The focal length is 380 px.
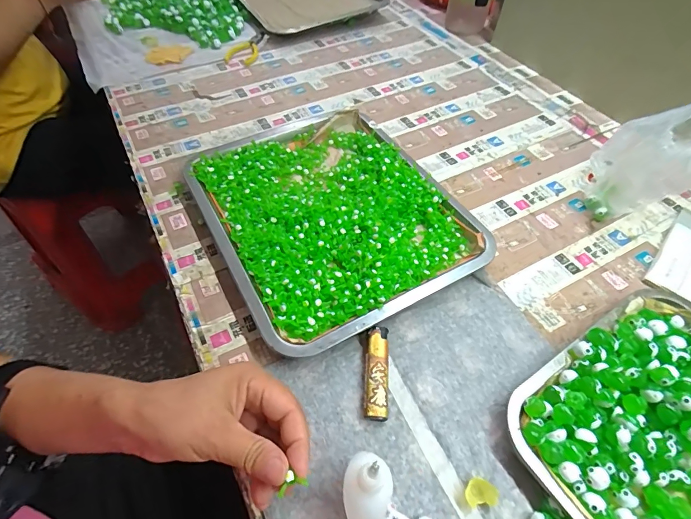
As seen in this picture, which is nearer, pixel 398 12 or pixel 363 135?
pixel 363 135

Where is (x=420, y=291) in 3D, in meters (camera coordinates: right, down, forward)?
(0.072, 0.030, 0.364)

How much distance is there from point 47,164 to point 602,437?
126.6 centimetres

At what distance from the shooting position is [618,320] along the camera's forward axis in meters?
0.350

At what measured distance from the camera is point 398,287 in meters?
0.375

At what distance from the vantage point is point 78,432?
10.25 inches

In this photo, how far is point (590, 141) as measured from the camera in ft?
1.795

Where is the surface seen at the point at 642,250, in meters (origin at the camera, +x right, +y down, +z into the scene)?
(0.333, -0.010, 0.430)

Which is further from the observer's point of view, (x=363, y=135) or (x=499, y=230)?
(x=363, y=135)

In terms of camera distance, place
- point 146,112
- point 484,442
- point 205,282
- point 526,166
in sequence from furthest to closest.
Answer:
point 146,112, point 526,166, point 205,282, point 484,442

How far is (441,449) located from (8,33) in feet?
3.238

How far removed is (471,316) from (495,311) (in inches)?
1.05

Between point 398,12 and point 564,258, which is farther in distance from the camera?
point 398,12

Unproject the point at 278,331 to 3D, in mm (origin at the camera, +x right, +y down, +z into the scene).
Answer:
(-59, 64, 338)

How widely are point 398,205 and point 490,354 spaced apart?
0.184 metres

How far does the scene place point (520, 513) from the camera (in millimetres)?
278

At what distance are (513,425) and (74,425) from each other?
0.317 meters

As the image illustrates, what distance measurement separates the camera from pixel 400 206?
0.435 m

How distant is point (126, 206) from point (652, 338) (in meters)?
1.366

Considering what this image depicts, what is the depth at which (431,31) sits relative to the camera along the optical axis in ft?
2.514

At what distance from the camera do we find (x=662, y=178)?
0.426 m

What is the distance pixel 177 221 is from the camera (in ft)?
1.463

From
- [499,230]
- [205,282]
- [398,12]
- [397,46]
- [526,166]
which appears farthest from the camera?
[398,12]
